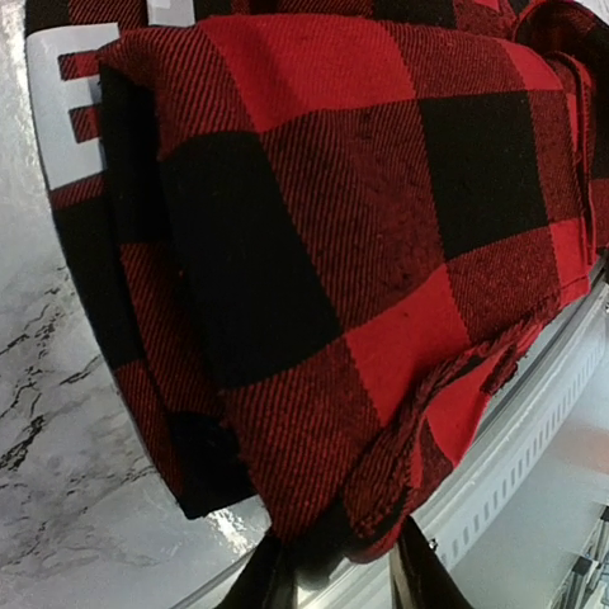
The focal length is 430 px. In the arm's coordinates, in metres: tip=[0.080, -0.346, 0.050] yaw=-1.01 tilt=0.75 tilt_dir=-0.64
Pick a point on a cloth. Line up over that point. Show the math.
Cloth: pixel (345, 212)
Where the gripper would land: (255, 468)
Gap right in the image ≈ -0.002 m
Gap up in the image ≈ 0.073 m
Image right, in the arm's axes = (cos(yaw), sin(yaw)) = (cos(-1.01), sin(-1.01)) = (0.532, -0.847)
Image up, in the arm's axes = (-sin(yaw), cos(yaw)) = (0.847, 0.532)
Move = gap right · image right + gap up · image up = -0.002 · (0.532, -0.847) + 0.073 · (0.847, 0.532) = (0.061, 0.041) m
Goal = tip + move = (0.080, -0.346) + (0.061, 0.041) = (0.141, -0.305) m
Distance to move = √(0.061² + 0.041²) = 0.073 m
Lined up before the move (within 0.02 m)? 0.073 ≥ 0.02, so no
